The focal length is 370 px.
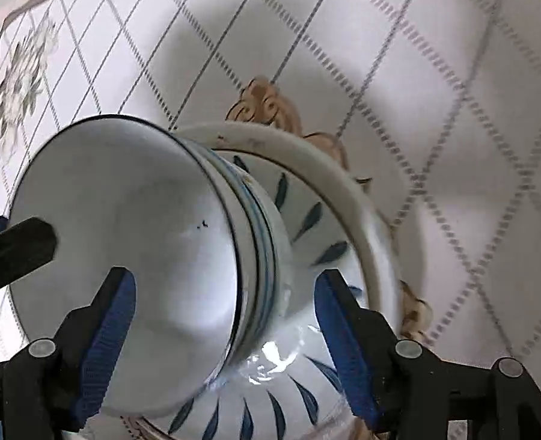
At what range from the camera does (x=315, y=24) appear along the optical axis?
0.230 metres

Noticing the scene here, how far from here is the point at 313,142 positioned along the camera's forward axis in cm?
22.9

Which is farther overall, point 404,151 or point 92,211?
point 404,151

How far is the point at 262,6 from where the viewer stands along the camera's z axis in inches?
9.65

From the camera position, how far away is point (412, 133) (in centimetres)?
20.8

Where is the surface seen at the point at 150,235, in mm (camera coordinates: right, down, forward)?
(-53, 8, 161)

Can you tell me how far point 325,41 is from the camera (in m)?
0.228

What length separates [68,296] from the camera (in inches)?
5.84

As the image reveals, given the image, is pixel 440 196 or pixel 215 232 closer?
pixel 215 232

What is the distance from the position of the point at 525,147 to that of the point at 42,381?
244 millimetres

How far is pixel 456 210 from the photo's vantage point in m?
0.198

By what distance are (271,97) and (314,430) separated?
20.9 cm

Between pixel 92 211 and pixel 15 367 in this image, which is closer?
pixel 15 367

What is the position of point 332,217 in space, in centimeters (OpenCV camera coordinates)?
(3.0, -0.1, 17.9)

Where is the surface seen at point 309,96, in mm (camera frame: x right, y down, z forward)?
(27, -79, 232)

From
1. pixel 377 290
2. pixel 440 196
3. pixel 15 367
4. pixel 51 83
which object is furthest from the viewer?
pixel 51 83

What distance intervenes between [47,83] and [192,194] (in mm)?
311

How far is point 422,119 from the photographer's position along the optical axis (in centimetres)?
20.5

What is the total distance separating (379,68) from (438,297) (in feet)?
0.470

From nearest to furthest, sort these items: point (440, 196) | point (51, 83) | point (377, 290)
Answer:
point (377, 290) < point (440, 196) < point (51, 83)

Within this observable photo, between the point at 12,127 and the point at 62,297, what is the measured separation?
0.338m

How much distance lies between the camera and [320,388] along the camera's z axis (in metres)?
0.193

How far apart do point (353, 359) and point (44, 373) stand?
0.072m
